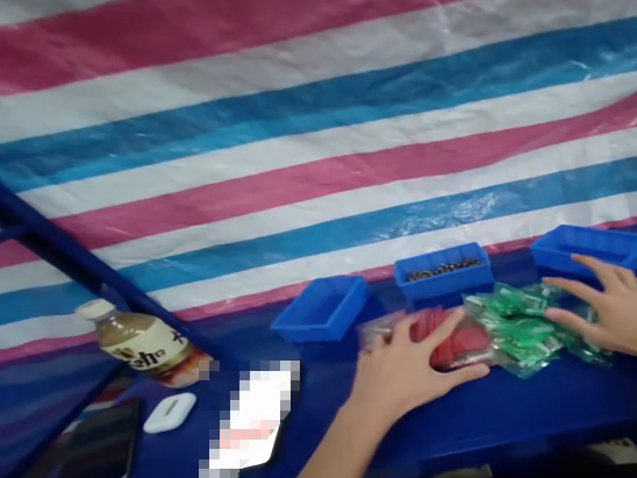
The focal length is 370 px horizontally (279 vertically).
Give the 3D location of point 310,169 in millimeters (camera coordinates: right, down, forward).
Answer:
(-5, -143, 632)

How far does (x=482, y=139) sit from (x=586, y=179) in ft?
0.649

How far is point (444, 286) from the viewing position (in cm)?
51.4

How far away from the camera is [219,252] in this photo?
73.5cm

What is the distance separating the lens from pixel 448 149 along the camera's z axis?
1.767 feet

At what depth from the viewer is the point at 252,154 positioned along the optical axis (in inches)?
24.84

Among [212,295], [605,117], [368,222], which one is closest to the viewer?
[605,117]

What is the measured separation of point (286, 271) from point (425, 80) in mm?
474

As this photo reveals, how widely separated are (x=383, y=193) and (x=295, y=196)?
14.1 cm

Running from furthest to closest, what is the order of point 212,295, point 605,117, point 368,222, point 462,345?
point 212,295
point 368,222
point 605,117
point 462,345

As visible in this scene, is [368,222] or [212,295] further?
[212,295]

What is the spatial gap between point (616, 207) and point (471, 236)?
0.254 meters

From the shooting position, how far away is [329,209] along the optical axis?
0.667 meters

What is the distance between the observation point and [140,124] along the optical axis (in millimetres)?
625

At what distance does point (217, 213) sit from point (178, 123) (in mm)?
169

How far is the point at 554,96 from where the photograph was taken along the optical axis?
1.450ft

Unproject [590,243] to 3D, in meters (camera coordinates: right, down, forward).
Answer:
(0.408, 0.001, 0.470)

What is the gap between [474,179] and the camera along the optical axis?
0.587m

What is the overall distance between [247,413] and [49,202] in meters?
0.489

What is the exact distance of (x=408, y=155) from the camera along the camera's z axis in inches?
22.47

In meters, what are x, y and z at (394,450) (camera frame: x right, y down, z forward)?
(0.069, 0.279, 0.336)
